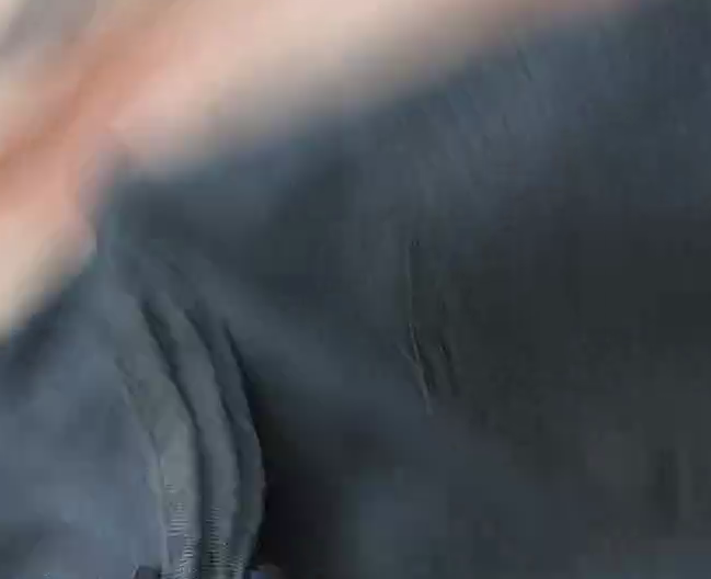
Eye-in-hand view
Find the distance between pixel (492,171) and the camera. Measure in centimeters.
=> 19.0
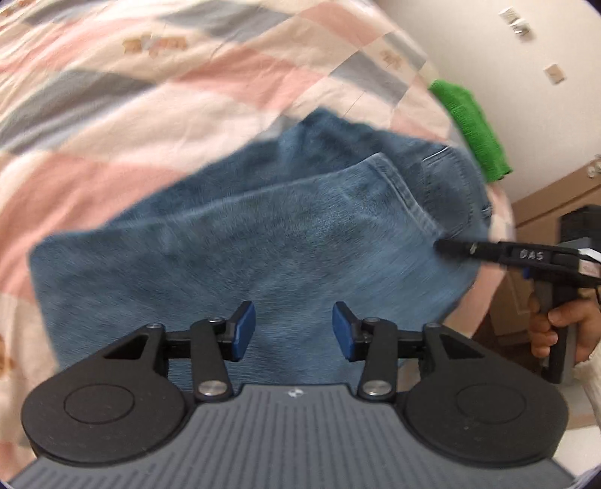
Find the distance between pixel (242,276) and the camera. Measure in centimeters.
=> 19.5
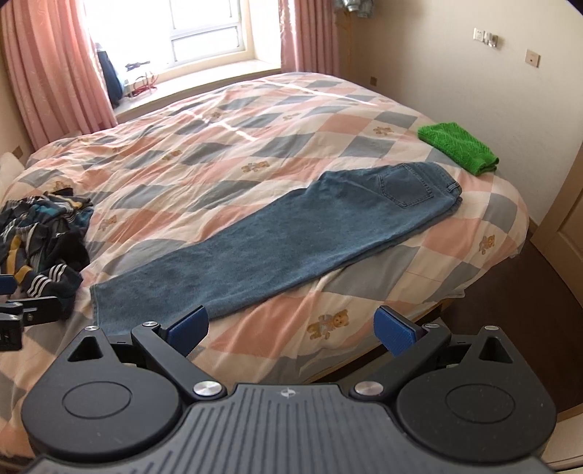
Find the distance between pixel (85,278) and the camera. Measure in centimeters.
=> 51.5
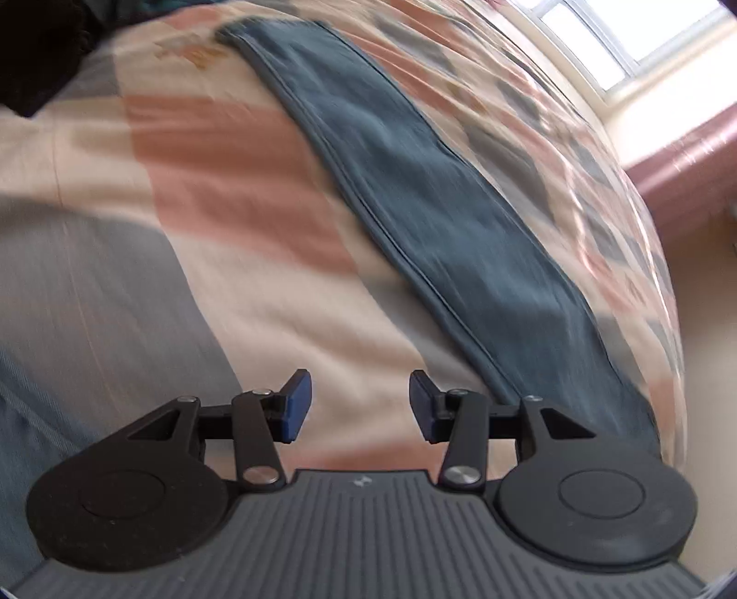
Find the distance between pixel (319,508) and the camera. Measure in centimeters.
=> 5.1
